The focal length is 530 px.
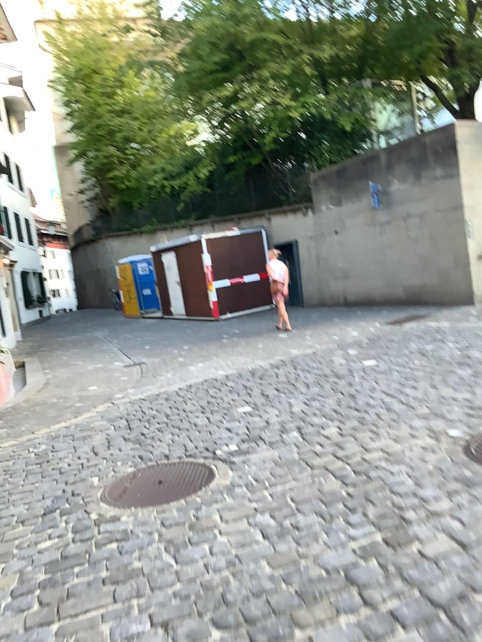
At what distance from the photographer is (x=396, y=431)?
12.1 ft

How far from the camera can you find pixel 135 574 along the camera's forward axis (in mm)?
2338

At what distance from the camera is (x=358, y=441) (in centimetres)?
360

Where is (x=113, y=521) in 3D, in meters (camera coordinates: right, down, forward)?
(-0.69, 1.13, 2.90)

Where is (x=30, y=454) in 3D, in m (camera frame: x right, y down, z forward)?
(-1.77, 1.18, 4.48)

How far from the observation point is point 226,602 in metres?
2.04

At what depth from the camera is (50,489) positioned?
3.59 metres

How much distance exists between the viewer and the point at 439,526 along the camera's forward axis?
235 cm

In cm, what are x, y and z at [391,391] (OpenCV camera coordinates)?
(135, 69, 472)

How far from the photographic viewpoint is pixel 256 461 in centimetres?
351

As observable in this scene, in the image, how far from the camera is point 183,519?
280cm

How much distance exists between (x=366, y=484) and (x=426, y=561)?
31.1 inches

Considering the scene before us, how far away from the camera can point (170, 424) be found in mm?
4758

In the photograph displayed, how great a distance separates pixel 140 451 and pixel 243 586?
6.97 ft

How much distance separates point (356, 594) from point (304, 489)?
984 mm
